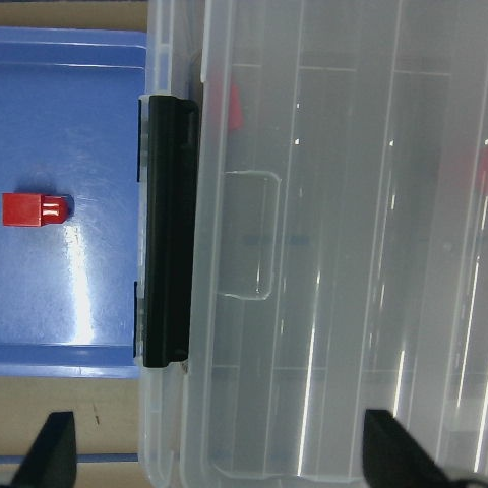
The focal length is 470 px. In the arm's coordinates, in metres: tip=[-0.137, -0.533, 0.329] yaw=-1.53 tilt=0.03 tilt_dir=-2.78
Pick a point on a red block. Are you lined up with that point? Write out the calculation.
Red block: at (33, 208)
Where the gripper would land: (195, 261)
Gap right in the picture ≈ -0.151 m
Gap up in the picture ≈ 0.057 m
Picture right, in the arm's axes = (cos(yaw), sin(yaw)) = (cos(-1.53), sin(-1.53)) = (0.041, -0.999)
Picture up, in the arm's axes = (-sin(yaw), cos(yaw)) = (0.999, 0.041)
Move = gap right × picture right + gap up × picture up = -0.151 × (0.041, -0.999) + 0.057 × (0.999, 0.041) = (0.051, 0.153) m
Target = tip + move = (-0.137, -0.533) + (0.051, 0.153) = (-0.086, -0.380) m
Distance to move = √(0.051² + 0.153²) = 0.161 m
Lined up (within 0.02 m)? 0.161 ≥ 0.02, so no
